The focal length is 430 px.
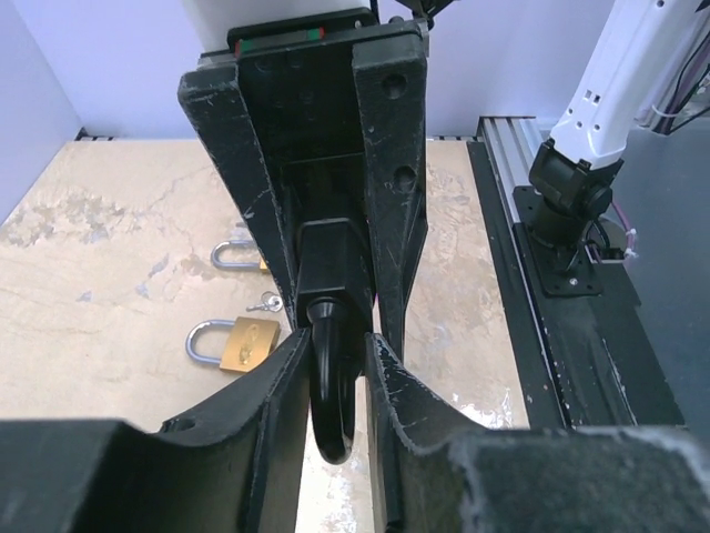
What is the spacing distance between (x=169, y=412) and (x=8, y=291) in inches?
11.74

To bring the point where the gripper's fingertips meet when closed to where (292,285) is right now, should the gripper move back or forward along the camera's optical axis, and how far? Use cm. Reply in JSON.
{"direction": "forward", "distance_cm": 1.9}

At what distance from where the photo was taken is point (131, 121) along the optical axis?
796 mm

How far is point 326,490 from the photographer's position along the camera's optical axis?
0.40 m

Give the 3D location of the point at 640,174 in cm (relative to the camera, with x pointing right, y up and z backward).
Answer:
(43.2, 14.7, -66.3)

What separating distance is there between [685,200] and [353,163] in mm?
657

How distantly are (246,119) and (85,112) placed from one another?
832 mm

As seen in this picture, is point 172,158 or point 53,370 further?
point 172,158

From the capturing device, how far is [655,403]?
0.43m

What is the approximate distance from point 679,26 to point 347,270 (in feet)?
1.31

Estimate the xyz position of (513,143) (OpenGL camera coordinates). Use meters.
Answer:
(0.254, 0.212, -0.725)

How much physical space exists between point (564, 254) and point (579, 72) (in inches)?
14.16

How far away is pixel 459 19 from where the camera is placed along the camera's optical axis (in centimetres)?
65.1

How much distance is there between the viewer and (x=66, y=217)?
0.63 metres

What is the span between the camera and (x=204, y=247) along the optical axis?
1.939 feet

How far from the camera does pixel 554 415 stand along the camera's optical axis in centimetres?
43.9

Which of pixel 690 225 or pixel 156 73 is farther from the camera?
pixel 156 73

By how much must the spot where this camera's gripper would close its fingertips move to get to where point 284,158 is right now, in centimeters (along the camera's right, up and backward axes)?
(-2.2, 6.8, -2.2)

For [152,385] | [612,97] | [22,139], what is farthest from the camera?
[22,139]

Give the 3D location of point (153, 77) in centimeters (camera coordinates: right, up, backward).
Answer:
(-35.5, 32.8, -72.9)

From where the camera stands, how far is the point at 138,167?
2.323ft

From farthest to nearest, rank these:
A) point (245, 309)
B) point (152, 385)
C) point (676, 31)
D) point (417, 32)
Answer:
point (245, 309) > point (152, 385) > point (676, 31) > point (417, 32)

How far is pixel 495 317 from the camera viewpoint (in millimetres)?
515

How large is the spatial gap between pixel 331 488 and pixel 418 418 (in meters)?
0.37

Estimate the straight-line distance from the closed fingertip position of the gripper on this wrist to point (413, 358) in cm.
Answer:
34.7

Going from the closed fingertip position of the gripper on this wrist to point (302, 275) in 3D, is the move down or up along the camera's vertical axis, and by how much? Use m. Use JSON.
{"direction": "up", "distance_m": 0.022}
